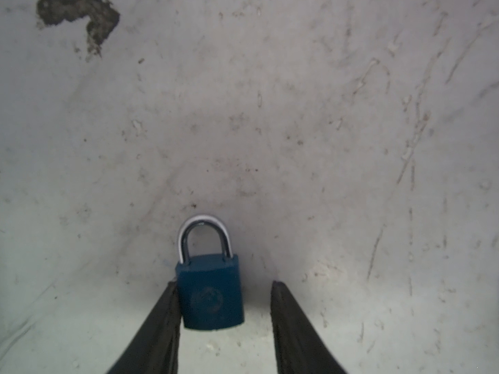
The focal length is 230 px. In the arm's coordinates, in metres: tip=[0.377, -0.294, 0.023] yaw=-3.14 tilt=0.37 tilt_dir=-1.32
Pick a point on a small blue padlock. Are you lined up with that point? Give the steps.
Small blue padlock: at (208, 274)
Going straight down, the gripper lands at: (226, 299)
Offset right in the picture ≈ -0.006 m
Offset up in the picture ≈ 0.013 m
Picture right, in the arm's axes = (cos(yaw), sin(yaw)) = (cos(-3.14), sin(-3.14)) = (-1.000, -0.002)
Picture up, in the arm's axes = (-sin(yaw), cos(yaw)) = (0.002, -1.000)
Move = offset right × picture right + offset up × picture up = -0.006 × (-1.000, -0.002) + 0.013 × (0.002, -1.000) = (0.006, -0.013) m
Goal = tip + move = (0.377, -0.294) + (0.006, -0.013) = (0.383, -0.307) m
Length of the move = √(0.006² + (-0.013)²) = 0.014 m
Lined up (within 0.02 m)? 0.014 < 0.02, so yes
